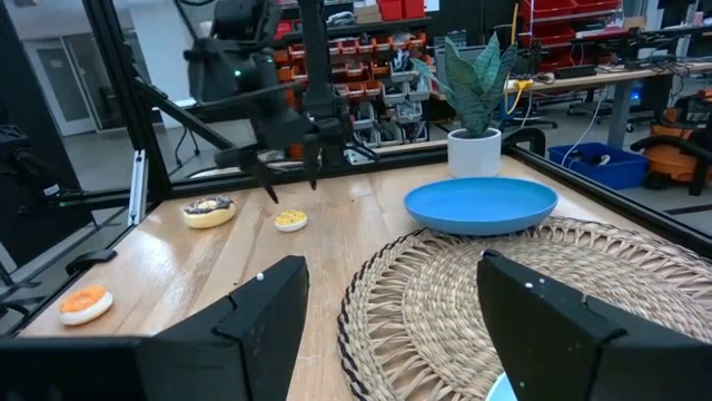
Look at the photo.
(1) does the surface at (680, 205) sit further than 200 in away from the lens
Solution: Nope.
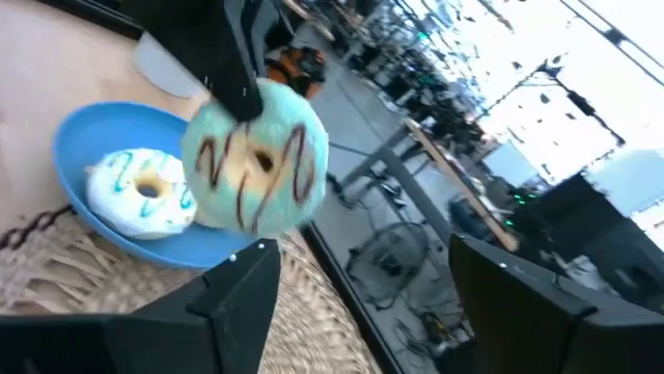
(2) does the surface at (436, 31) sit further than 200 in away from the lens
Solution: Nope.
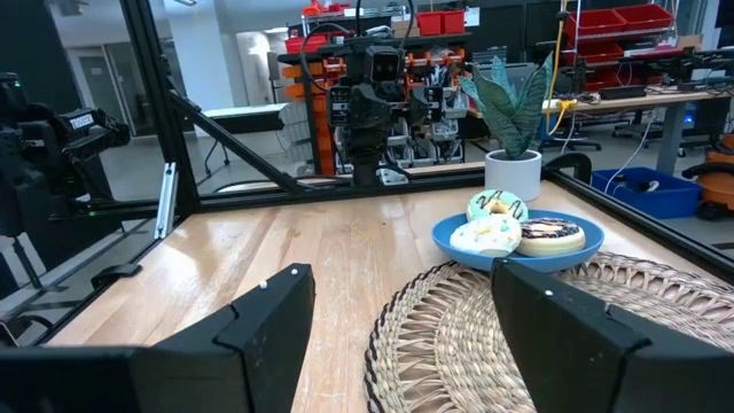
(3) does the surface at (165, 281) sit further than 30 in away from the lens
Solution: Nope.
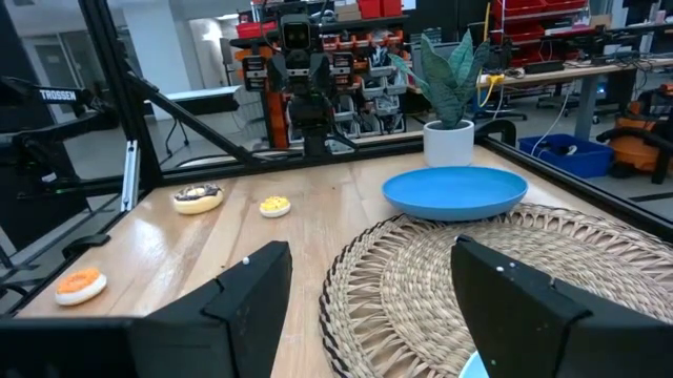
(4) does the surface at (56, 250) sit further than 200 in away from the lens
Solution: Nope.
